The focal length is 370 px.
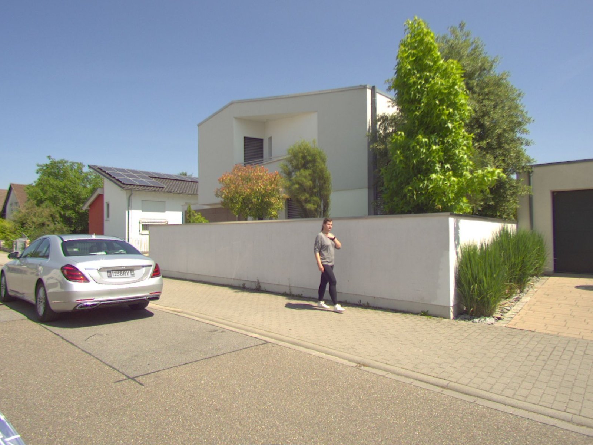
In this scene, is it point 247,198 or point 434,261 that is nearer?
point 434,261

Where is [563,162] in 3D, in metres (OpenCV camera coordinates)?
(7.12, -1.54, 10.30)

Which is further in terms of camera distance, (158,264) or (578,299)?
(578,299)

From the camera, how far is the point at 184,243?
38.5ft

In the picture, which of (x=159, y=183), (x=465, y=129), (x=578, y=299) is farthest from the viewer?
(x=159, y=183)

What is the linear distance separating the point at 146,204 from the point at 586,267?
23003 millimetres

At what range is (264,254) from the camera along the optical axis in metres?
9.32

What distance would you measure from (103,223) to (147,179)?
438 cm

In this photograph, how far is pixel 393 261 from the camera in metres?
7.06

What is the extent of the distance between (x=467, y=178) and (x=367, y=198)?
5.40 m

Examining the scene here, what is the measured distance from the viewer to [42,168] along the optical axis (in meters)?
42.8

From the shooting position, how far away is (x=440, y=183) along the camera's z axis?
6.79 m

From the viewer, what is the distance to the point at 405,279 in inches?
272

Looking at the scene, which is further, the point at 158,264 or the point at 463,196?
the point at 463,196

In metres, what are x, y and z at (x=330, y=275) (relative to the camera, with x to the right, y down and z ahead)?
(0.62, 0.97, 7.00)

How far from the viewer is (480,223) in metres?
7.67

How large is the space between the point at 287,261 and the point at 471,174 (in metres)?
4.27

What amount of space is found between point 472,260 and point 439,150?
1.95 m

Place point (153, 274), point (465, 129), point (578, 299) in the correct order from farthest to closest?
1. point (578, 299)
2. point (465, 129)
3. point (153, 274)

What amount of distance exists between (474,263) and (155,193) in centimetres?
2195

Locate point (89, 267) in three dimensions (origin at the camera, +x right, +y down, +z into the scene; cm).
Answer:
(-303, 64, 525)

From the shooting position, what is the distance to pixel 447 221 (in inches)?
253

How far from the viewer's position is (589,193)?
1034 cm
